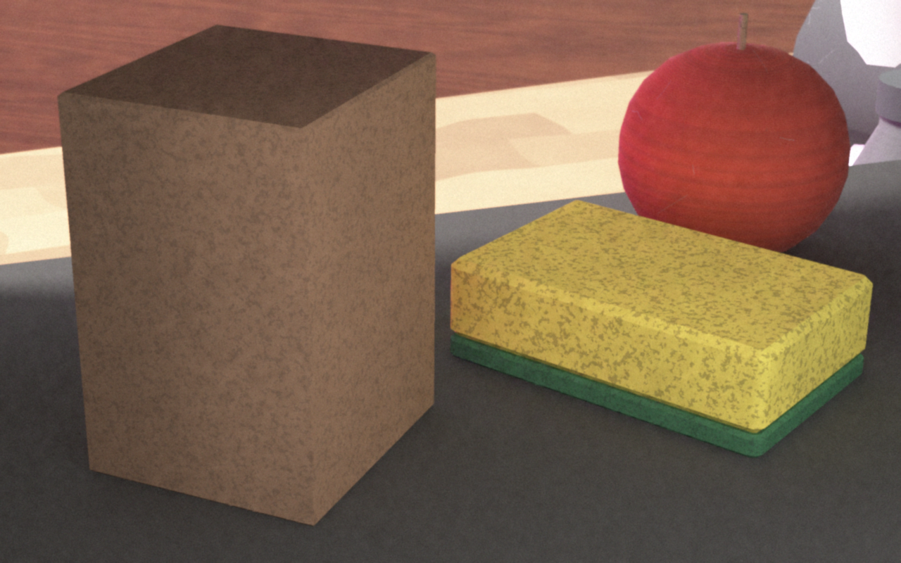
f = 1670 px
Q1. What's the 3D distance the sponge located at (662, 323) to the box located at (253, 263)? No need to be exact. Tell me briefly.
A1. The distance is about 10cm.

Q2. What's the 3D distance the surface at (327, 119) to the surface at (539, 297)? No need to be exact. Tell me briefly.
A2. The distance is about 10cm.

Q3. What's the 3D distance the surface at (121, 331) to the surface at (799, 17)? No need to be exact. Tell me briefly.
A3. The distance is about 288cm.

Q4. What's the 3D distance the surface at (654, 560) to the surface at (2, 388)? No need to be exact. Tell me briefly.
A4. The distance is about 17cm.

